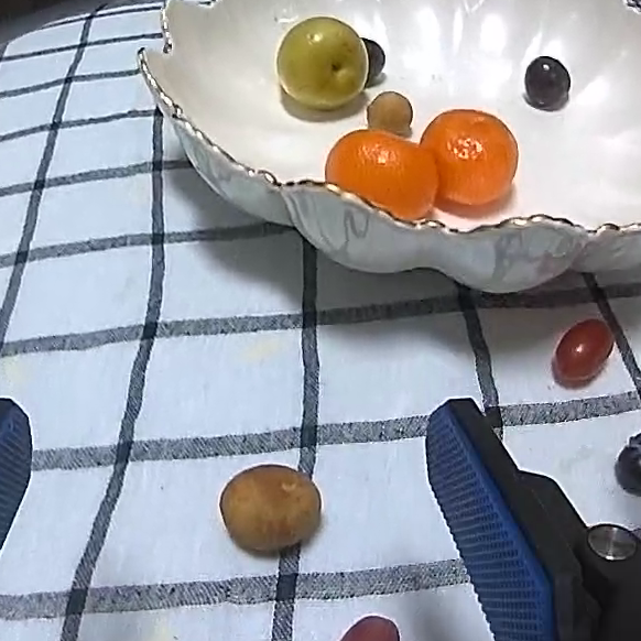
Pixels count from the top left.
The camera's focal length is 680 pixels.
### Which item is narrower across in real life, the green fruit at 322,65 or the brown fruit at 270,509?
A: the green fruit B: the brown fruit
B

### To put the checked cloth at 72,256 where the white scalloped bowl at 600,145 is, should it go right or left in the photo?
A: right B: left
A

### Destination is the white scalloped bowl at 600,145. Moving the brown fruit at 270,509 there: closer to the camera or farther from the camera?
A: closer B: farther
B

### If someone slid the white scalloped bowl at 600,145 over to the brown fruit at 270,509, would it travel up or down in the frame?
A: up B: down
B

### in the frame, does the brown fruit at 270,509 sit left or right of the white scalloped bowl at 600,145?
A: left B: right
A

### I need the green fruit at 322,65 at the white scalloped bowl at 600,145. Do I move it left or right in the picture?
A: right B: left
A

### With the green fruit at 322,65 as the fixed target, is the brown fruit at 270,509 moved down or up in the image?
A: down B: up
B

